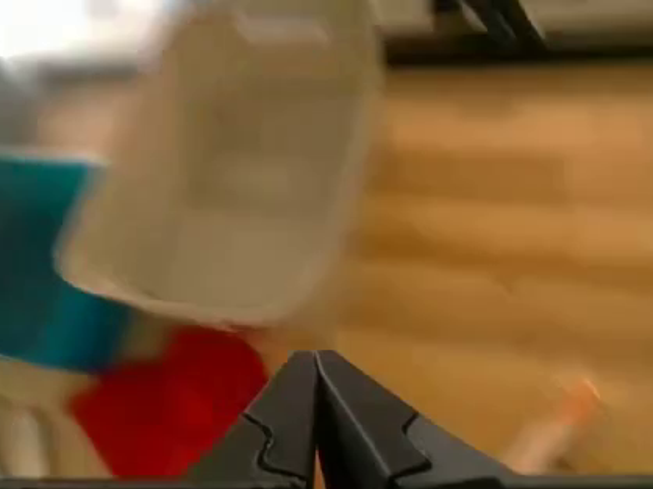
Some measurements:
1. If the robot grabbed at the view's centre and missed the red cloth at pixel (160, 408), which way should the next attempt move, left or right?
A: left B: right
A
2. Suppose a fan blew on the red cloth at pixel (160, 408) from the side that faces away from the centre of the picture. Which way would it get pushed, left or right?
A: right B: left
A
